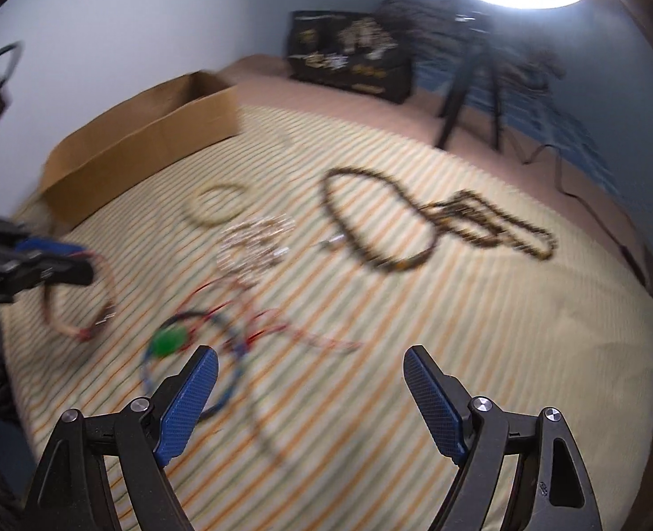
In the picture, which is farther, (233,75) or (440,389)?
(233,75)

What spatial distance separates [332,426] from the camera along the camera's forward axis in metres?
0.127

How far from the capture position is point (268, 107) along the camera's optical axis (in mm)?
339

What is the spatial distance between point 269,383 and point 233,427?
34mm

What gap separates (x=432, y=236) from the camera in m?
0.204

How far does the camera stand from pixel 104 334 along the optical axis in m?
0.148

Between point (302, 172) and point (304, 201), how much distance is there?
4.2 centimetres

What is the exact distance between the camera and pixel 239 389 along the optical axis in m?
0.137

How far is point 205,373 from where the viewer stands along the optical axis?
0.090m

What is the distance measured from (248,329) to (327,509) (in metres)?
0.116

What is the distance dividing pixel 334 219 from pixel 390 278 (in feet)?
0.213

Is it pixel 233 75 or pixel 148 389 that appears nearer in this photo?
pixel 148 389

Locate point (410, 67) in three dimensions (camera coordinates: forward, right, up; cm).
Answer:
(33.8, 13.9, 31.5)

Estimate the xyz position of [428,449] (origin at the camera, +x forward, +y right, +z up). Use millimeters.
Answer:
(118, 58, -100)

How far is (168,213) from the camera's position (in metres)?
0.216

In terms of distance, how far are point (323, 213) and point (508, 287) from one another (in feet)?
0.521

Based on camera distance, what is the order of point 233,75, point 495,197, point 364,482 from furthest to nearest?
point 233,75, point 495,197, point 364,482

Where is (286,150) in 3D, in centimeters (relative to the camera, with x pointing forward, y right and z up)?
(27.1, -4.1, 12.2)

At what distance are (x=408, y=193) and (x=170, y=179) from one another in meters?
0.240

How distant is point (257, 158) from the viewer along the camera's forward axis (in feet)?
0.860

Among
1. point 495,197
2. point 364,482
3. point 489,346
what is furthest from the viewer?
point 495,197

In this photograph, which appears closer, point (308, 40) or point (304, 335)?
point (304, 335)

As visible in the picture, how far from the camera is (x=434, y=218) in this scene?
0.704 feet
